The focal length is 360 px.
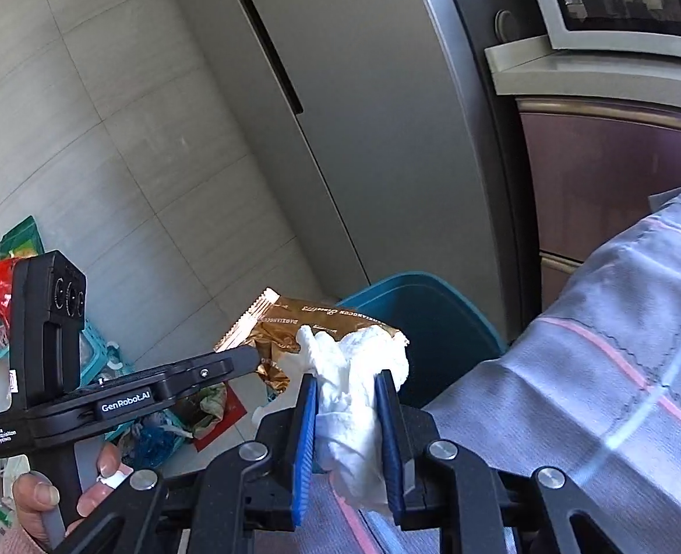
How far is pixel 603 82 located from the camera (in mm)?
354

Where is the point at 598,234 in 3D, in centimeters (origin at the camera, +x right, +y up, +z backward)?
(46.1, 8.4, -51.9)

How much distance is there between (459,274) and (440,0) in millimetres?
566

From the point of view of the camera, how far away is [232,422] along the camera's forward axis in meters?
1.192

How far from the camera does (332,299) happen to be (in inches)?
61.24

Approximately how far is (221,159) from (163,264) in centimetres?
43.0

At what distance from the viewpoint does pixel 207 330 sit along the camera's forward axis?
1.325m

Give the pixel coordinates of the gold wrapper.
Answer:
(293, 325)

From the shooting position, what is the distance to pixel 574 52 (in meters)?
0.494

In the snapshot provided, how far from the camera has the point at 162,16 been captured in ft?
3.004

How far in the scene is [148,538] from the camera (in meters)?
0.048

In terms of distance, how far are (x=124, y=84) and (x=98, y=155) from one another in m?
0.263

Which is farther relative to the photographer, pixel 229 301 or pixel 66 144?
pixel 229 301

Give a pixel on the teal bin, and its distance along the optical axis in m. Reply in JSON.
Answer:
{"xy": [427, 319], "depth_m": 0.381}

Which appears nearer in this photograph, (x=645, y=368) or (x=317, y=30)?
(x=645, y=368)

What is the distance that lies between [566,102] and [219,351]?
22.70 inches

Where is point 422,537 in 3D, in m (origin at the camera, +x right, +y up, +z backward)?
(0.038, -0.119, -0.129)

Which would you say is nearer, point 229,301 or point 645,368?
point 645,368

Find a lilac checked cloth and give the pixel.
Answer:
(660, 389)

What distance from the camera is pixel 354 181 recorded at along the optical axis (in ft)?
2.873
